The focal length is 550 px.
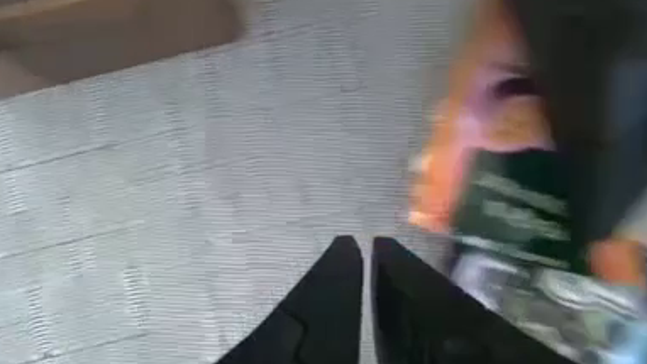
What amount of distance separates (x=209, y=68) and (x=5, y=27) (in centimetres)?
5.5

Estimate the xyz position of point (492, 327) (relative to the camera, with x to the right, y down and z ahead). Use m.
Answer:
(0.021, 0.018, 0.070)

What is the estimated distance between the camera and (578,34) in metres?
0.114

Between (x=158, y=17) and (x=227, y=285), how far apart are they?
0.237 ft

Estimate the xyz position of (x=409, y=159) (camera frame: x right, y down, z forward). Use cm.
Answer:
(2.4, -0.6, 15.6)

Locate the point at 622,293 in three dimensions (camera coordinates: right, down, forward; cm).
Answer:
(8.2, 3.1, 15.2)

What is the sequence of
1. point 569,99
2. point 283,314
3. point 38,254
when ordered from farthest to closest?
point 38,254, point 569,99, point 283,314

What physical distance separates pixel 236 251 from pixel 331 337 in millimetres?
89

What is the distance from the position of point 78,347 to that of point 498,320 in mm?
123

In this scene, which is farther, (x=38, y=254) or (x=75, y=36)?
(x=38, y=254)

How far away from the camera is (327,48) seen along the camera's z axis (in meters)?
0.159

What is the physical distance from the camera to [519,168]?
14.9 centimetres

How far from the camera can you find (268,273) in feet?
0.502

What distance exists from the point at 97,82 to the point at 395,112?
0.284ft

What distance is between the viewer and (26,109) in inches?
6.25

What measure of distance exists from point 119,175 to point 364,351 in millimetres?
85

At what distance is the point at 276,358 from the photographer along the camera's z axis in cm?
6.3

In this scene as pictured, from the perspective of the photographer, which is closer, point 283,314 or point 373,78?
point 283,314

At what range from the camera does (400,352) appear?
0.283 feet

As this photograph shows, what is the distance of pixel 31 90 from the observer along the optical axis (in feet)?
0.510

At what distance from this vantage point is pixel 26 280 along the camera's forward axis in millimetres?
153

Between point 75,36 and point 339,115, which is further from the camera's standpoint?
point 339,115

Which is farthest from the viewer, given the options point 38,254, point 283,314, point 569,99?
point 38,254
